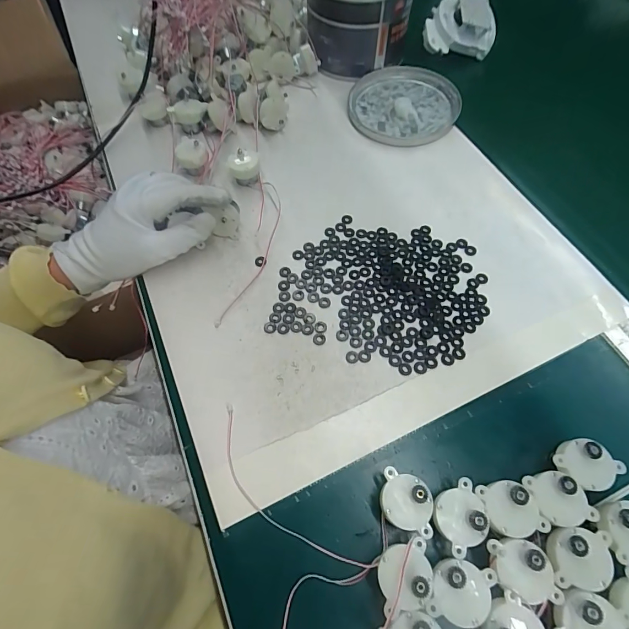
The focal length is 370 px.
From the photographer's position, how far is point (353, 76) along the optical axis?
45.8 cm

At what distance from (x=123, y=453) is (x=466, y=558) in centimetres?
24.7

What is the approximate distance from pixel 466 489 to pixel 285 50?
0.508 m

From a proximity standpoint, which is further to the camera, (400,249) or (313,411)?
(400,249)

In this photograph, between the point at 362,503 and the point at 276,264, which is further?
the point at 276,264

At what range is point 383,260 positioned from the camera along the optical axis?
347mm

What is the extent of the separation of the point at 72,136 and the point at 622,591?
31.17 inches

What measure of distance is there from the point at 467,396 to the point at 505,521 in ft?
0.288

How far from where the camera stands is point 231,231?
356 mm

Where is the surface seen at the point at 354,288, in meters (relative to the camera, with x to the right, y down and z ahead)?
(0.036, -0.024, 0.335)

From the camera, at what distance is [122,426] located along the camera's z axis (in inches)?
11.66

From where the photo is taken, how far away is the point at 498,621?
0.681 feet

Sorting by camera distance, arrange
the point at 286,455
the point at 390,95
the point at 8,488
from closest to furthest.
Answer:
the point at 8,488 → the point at 286,455 → the point at 390,95

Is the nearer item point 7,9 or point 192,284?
point 192,284

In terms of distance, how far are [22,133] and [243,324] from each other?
54.0 centimetres

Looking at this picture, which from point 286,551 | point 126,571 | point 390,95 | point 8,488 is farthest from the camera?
point 390,95

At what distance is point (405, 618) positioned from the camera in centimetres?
21.1

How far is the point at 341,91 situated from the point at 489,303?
1.083 feet

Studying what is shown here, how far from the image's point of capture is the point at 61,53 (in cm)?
57.4

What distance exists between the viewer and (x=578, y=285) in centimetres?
32.7

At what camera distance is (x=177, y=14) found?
37.0 centimetres

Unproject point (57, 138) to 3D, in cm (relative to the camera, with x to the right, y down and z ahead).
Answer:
(-39.2, -26.8, 56.0)

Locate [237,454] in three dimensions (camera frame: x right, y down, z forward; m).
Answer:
(-0.058, 0.104, 0.274)
